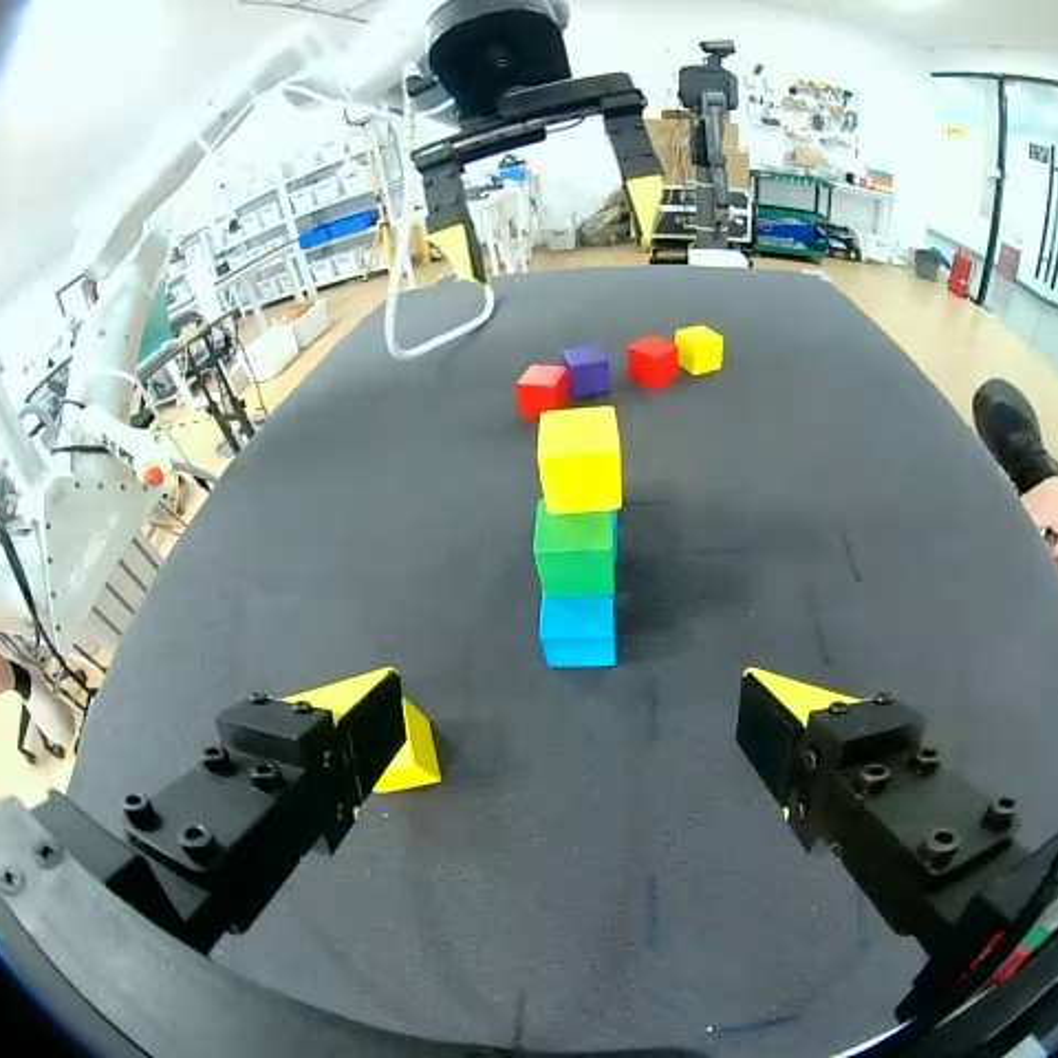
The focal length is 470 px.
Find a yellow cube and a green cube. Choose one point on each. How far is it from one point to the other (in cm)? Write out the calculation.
Yellow cube: at (580, 446), depth ≈ 16.8 cm
Green cube: at (576, 545), depth ≈ 17.5 cm
Gap in the image plane ≈ 3.6 cm
Depth gap = 17.5 − 16.8 = 0.7 cm
Straight-line distance = √(gap in the image plane² + depth gap²) = √(3.6² + 0.7²) = 3.7 cm
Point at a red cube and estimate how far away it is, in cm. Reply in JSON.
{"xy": [541, 391], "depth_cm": 32.3}
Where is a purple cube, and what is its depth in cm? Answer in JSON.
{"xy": [589, 380], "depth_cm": 34.8}
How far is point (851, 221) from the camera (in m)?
3.133
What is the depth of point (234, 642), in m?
0.215
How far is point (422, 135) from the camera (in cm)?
278.0
